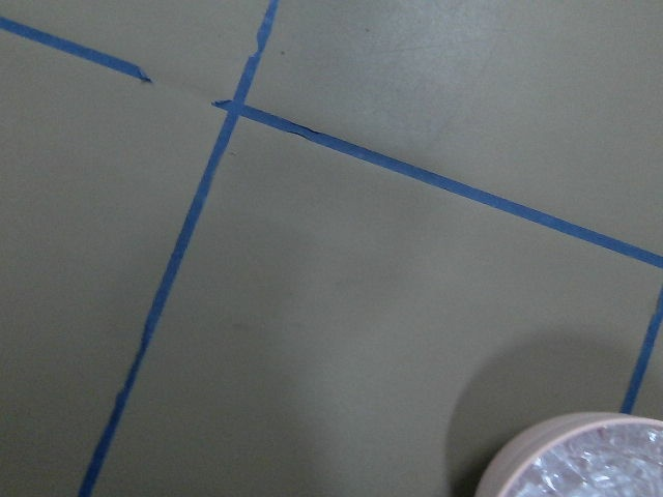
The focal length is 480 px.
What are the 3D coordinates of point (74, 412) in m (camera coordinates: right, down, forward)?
(-0.209, 0.134, 0.386)

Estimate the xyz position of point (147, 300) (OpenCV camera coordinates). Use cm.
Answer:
(-15.1, 4.4, 39.1)

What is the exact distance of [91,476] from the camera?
0.39m

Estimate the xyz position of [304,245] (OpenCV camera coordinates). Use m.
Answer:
(-0.024, -0.001, 0.398)

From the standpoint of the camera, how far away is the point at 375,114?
1.326 ft

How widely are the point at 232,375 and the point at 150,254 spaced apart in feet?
0.39

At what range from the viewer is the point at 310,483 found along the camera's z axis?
1.291 feet

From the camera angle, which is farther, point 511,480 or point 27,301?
point 27,301

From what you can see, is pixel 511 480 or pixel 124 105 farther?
pixel 124 105

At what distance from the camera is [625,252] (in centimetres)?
41.2

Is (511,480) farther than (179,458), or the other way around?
(179,458)

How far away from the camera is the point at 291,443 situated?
394 mm

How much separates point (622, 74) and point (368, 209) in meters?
0.25

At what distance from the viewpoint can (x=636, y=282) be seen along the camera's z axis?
41.1 centimetres

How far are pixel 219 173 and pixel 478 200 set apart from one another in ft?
0.72

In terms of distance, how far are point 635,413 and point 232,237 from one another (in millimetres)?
374

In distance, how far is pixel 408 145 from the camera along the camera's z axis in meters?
0.41

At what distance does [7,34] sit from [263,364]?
344 millimetres

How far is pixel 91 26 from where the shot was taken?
0.40m

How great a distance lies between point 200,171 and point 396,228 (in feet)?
0.56

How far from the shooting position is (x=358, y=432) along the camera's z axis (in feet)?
1.30
